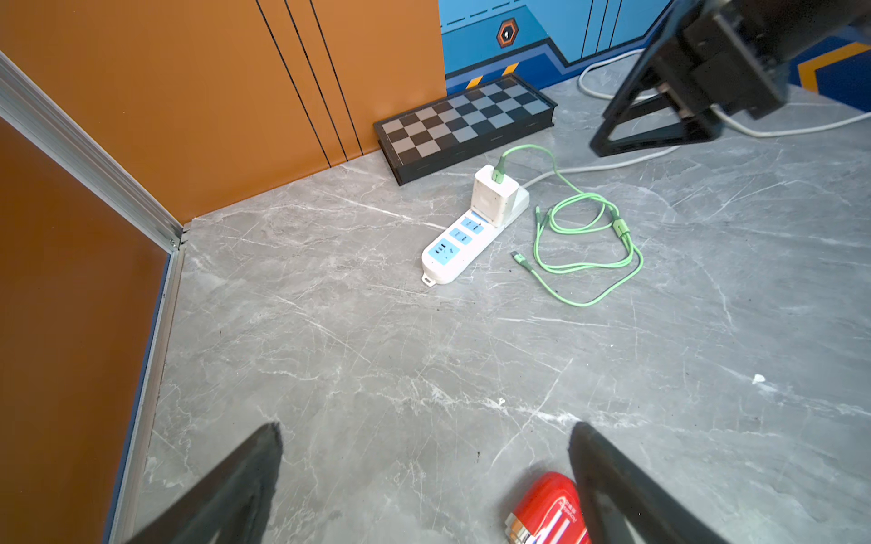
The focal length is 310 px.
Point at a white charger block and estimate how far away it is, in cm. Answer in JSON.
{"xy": [494, 195], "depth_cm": 38.6}
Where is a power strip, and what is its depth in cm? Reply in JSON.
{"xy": [452, 252], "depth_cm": 40.8}
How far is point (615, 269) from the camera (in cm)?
38.9
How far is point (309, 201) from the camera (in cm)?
56.4
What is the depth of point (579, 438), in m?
0.093
